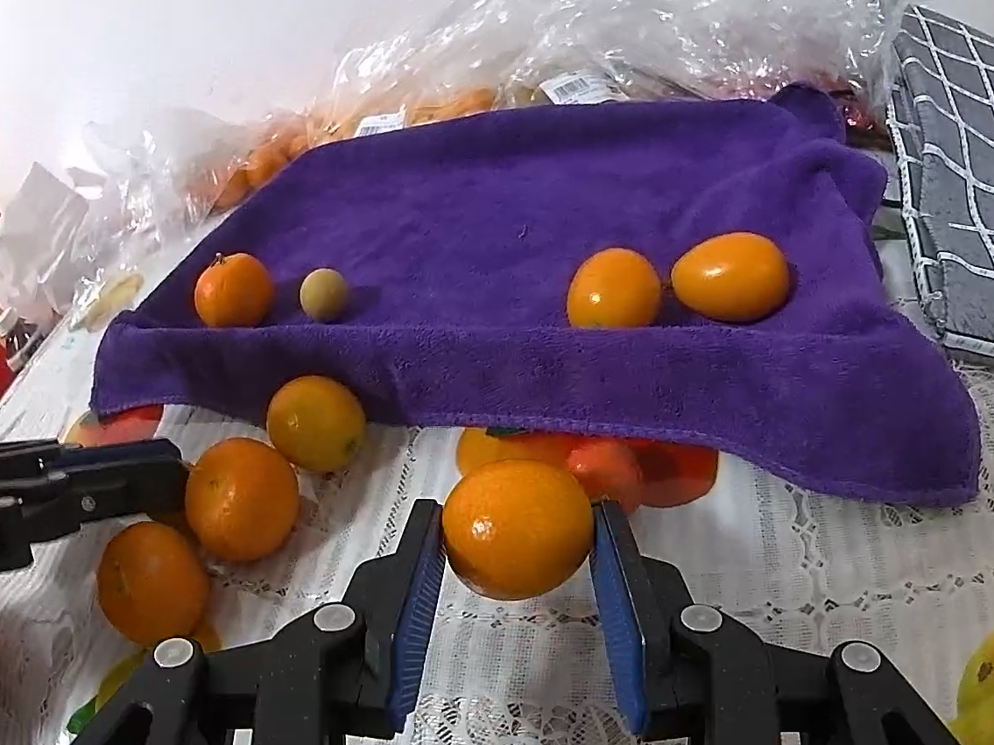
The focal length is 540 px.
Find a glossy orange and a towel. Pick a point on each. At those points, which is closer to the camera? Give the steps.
Glossy orange: at (518, 528), depth ~ 10.4 cm
Towel: at (507, 193), depth ~ 29.5 cm
Comparison: 10.4 < 29.5
Closer: glossy orange
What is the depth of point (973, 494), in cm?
11.5
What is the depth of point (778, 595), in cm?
11.8
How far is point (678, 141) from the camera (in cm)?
28.0
